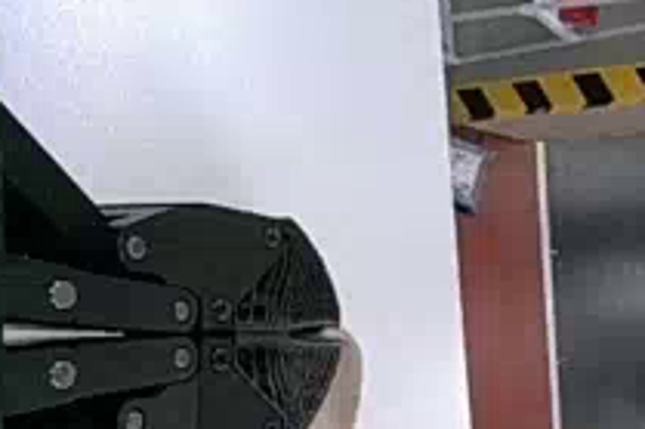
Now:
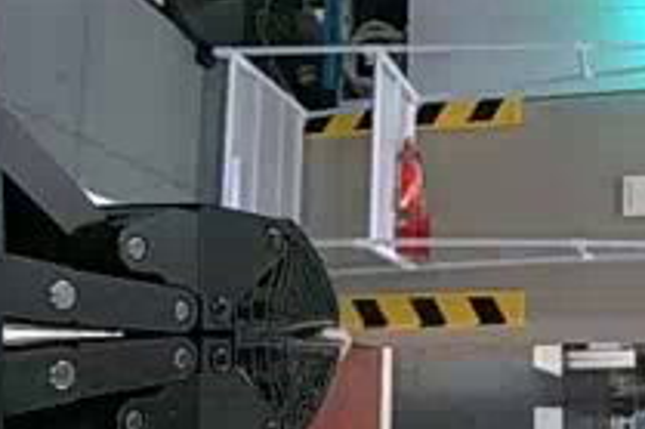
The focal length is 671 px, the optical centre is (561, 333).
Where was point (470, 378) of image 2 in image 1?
[616, 177]
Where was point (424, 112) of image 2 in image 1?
out of view
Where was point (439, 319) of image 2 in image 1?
[606, 96]
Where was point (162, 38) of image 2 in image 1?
out of view
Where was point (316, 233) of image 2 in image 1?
[467, 14]
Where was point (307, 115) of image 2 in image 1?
out of view
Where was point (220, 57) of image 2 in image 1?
out of view
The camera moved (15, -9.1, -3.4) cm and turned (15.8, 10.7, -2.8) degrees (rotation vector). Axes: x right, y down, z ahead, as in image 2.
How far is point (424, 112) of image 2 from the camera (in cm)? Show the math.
In image 1: out of view, so can't triangulate
Estimated depth ≈ 212.6 cm
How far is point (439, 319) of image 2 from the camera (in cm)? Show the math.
In image 1: (606, 96)
Lens distortion: small
Corrected for the turn = (606, 96) rotated by (-15.8, -10.7, 2.8) degrees = (487, 289)
Parallax in x = 487 − 439 = 48 px
Pixels from centre = 487 − 561 = -74 px
Depth = (focal length × move right − pixels from centre × move ahead) ÷ parallax = (671 × 15 − (-74) × (-3.4)) ÷ 48 = (10065 − 251.6) ÷ 48 = 9813.4 ÷ 48 = 204.4 cm
